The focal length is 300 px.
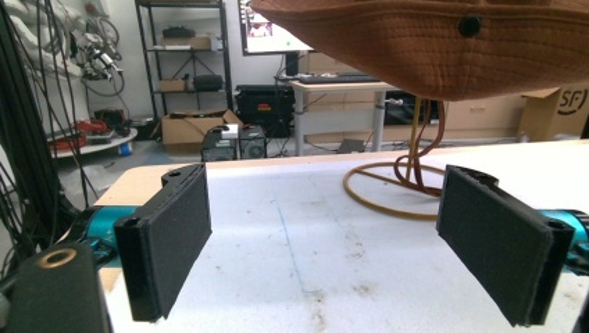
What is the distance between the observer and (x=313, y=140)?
288.6cm

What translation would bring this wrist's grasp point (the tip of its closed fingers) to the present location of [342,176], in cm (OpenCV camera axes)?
(5.5, 0.7, 29.9)

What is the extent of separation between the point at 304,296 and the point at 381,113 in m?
1.87

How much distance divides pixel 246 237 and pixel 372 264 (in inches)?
4.52

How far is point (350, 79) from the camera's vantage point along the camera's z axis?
1676mm

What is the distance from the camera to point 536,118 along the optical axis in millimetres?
2541

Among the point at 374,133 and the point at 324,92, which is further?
the point at 374,133

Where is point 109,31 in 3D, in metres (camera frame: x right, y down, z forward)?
(-1.688, -1.233, 2.719)

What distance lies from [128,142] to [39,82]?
69.8 centimetres

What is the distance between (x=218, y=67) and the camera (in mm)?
3089

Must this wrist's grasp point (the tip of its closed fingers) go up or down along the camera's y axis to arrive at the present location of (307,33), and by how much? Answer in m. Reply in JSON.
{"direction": "up", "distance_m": 0.112}

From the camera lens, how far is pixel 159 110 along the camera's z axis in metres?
3.02

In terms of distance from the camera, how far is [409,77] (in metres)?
0.23

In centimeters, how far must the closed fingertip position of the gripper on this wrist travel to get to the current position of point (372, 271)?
15.1

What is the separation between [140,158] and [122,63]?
109.3 cm

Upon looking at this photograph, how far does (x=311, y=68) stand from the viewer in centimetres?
253.7

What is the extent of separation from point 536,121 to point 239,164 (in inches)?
118.36

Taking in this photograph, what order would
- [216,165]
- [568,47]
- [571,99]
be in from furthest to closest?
[571,99]
[216,165]
[568,47]

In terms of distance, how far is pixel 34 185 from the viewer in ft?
3.07

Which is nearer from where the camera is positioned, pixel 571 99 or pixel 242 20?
pixel 242 20

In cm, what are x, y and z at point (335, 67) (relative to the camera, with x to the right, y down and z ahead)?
(34.5, -84.2, 255.3)

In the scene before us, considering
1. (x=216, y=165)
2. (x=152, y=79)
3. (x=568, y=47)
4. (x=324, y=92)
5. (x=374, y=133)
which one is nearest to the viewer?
(x=568, y=47)

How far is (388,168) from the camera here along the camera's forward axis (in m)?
0.44

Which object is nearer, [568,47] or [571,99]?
[568,47]

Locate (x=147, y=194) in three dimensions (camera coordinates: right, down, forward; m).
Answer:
(-0.188, 0.036, 0.385)

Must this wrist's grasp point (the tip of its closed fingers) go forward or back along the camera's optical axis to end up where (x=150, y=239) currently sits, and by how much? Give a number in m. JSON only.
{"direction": "back", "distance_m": 0.047}

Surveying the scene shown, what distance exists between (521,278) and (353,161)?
1.319 feet
